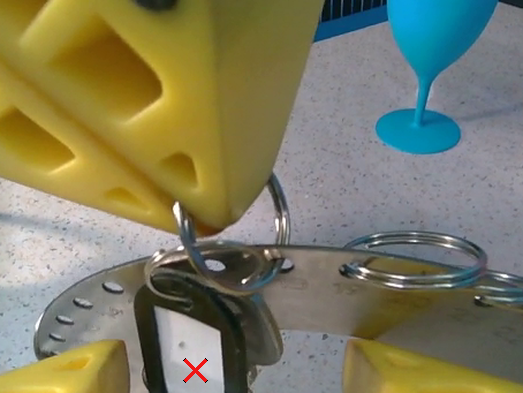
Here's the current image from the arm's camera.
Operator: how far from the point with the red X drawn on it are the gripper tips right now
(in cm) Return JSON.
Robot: {"estimate_cm": 0.9}
